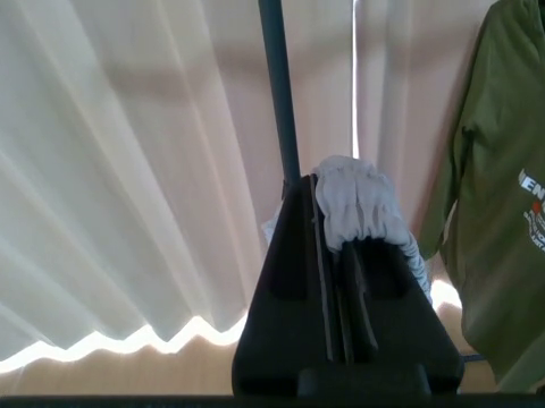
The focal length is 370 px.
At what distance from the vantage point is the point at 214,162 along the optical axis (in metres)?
0.65

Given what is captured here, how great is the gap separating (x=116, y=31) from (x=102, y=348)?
1065mm

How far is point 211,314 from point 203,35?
816 millimetres

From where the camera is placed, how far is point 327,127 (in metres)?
0.60

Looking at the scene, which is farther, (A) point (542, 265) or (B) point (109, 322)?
(B) point (109, 322)

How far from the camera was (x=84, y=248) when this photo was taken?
2.619 feet

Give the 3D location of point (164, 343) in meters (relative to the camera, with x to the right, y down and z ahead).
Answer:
(-0.346, 0.451, 1.206)

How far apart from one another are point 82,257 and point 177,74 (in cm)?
50.6

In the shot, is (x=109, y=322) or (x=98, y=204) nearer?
(x=98, y=204)

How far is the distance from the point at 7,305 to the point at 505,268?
1095 millimetres

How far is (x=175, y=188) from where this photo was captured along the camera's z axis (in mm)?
686

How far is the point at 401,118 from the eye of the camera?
601mm

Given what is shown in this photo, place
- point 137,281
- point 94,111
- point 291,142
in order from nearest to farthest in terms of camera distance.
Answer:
point 291,142, point 94,111, point 137,281

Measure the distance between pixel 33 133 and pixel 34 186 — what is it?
117 millimetres

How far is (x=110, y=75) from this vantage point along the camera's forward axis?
1.730 feet

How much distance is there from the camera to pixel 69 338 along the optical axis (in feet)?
3.67

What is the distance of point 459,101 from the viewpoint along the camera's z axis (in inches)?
23.12

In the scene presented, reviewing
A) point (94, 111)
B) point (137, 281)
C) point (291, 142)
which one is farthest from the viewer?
point (137, 281)

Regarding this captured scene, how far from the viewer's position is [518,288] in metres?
0.49

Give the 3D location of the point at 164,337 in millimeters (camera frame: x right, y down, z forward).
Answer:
(-340, 422, 1187)

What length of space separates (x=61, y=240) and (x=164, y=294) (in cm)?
31.3

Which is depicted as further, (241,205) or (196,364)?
(196,364)

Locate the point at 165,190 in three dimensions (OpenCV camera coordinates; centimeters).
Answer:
(-19.3, -2.4, 68.6)
